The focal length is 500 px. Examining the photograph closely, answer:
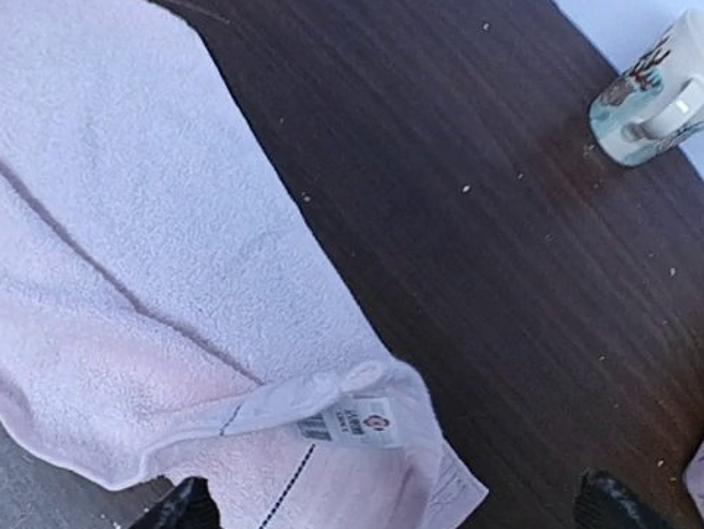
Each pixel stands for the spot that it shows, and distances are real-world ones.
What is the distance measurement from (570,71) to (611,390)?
29.8cm

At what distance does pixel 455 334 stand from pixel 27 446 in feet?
0.794

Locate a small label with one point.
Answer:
(354,421)

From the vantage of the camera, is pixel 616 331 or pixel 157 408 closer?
pixel 157 408

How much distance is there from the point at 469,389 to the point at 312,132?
18.5 cm

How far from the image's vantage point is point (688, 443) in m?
0.331

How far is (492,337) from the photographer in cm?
30.2

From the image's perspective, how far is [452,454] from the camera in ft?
0.877

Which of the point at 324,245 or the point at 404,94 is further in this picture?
the point at 404,94

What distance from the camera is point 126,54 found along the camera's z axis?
27.6cm

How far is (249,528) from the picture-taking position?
222 mm

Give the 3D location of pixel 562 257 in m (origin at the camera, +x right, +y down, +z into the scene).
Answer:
(0.154, -0.004, 0.342)

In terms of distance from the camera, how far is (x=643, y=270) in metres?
0.368

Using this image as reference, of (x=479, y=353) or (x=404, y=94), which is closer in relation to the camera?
(x=479, y=353)

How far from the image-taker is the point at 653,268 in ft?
1.229

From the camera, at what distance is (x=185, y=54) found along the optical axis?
0.946ft

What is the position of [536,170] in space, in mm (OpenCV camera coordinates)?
(142, -72, 360)

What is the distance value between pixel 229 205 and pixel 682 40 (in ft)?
1.129
